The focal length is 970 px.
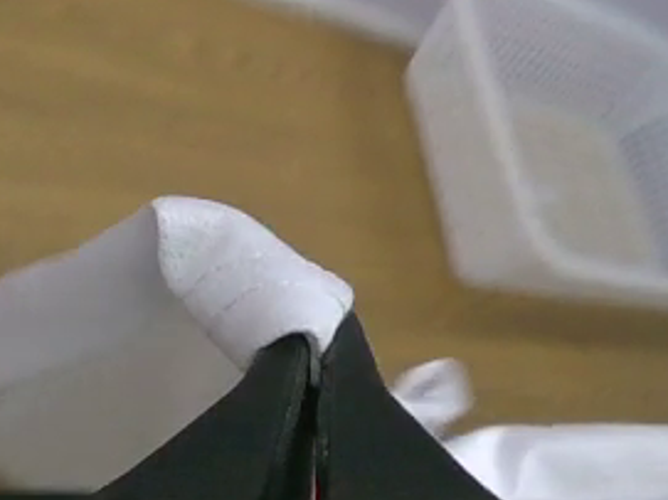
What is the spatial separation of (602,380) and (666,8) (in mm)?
329

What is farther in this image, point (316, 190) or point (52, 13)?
point (316, 190)

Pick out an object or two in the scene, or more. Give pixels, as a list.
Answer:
- cloth (122, 323)

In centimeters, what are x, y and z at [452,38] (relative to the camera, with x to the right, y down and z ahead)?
(8.8, -15.8, 70.9)

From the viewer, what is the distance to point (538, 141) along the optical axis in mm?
885

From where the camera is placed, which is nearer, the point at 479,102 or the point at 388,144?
the point at 479,102

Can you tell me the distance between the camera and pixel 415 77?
77.0 centimetres

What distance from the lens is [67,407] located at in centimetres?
23.0

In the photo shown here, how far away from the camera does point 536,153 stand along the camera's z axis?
874 millimetres

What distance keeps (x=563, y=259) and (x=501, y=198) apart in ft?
0.20

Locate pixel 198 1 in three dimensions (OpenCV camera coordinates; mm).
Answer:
(-99, -184, 707)

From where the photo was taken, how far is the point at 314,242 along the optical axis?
667 mm

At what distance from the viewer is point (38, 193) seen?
0.55 metres

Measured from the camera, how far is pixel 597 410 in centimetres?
78.5

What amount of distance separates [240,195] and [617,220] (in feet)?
1.41

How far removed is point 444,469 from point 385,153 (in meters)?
0.68

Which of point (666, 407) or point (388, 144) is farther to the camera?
point (666, 407)

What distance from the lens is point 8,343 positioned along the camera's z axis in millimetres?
219
